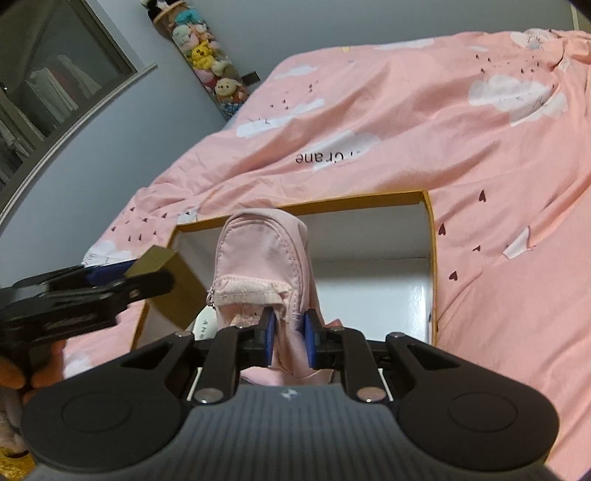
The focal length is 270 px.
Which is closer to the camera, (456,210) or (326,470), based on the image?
(326,470)

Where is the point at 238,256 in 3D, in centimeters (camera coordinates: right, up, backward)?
(-2.4, -0.2, -13.6)

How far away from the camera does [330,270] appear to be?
0.336 m

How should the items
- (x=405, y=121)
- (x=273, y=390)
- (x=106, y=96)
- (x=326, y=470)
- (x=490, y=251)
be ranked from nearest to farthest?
1. (x=326, y=470)
2. (x=273, y=390)
3. (x=490, y=251)
4. (x=405, y=121)
5. (x=106, y=96)

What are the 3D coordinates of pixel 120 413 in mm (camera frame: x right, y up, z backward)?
(-36, -35, -42)

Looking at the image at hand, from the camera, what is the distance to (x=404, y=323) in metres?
0.254

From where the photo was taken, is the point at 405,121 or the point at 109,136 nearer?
the point at 405,121

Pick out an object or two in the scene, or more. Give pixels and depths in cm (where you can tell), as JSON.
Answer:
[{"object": "orange storage box", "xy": [428, 236]}, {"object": "pink mini backpack", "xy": [265, 274], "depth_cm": 13.1}]

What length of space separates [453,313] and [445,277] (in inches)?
1.48

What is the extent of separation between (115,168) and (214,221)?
116.8 centimetres

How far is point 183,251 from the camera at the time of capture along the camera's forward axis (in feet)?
1.037

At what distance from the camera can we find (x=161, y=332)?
276 mm

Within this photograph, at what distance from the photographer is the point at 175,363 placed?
0.218ft

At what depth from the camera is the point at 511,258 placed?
202mm

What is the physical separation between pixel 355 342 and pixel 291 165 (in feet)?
1.348

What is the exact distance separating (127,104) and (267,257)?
4.816 feet

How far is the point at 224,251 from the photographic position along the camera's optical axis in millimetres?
138

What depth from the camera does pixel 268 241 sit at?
129 mm
